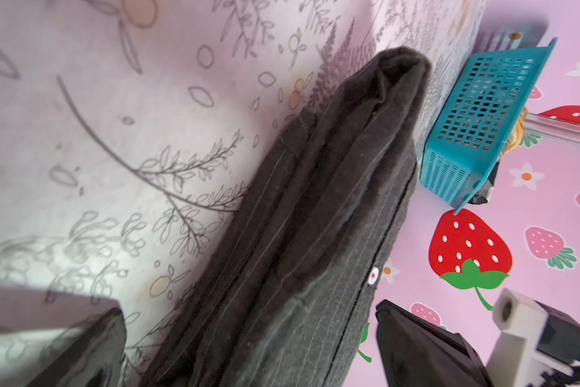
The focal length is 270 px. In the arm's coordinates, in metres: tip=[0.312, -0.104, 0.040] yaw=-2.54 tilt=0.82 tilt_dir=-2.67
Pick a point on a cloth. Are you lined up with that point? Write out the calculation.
Cloth: at (265, 335)
Going straight down, the gripper lands at: (190, 265)
Error right in the image ≈ 0.007 m
Error up in the image ≈ -0.016 m
Image right, in the arm's axes = (cos(yaw), sin(yaw)) = (cos(-2.54), sin(-2.54)) = (-0.824, -0.566)
Image up, in the arm's axes = (-sin(yaw), cos(yaw)) = (0.566, -0.824)
Move = error right × image right + error up × image up = 0.007 × (-0.824, -0.566) + (-0.016) × (0.566, -0.824) = (-0.015, 0.009) m
Target = tip + move = (0.312, -0.104) + (-0.015, 0.009) = (0.297, -0.095) m
Distance to move = √((-0.015)² + 0.009²) = 0.017 m
Lined up (within 0.02 m)? 0.017 < 0.02, so yes
